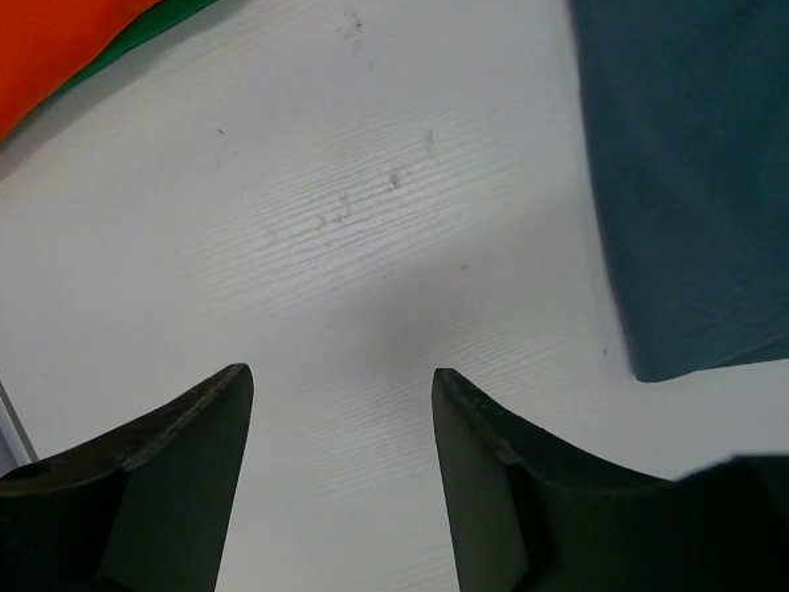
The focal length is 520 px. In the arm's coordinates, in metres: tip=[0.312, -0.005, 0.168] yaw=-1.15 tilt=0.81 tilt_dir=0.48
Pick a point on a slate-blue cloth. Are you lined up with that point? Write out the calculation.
Slate-blue cloth: pixel (685, 70)
Spot straight below the gripper: (367, 327)
Gap right in the picture ≈ 0.162 m
Gap up in the picture ≈ 0.135 m
Picture right, in the arm's axes = (cos(yaw), sin(yaw)) = (cos(-1.15), sin(-1.15)) = (0.408, -0.913)
Picture up, in the arm's axes = (-sin(yaw), cos(yaw)) = (0.913, 0.408)
Move = gap right × picture right + gap up × picture up = 0.162 × (0.408, -0.913) + 0.135 × (0.913, 0.408) = (0.189, -0.093) m
New position = tip + move = (0.312, -0.005) + (0.189, -0.093) = (0.501, -0.098) m
Distance to move = √(0.189² + (-0.093)²) = 0.211 m
Lined up (within 0.02 m)? 0.211 ≥ 0.02, so no
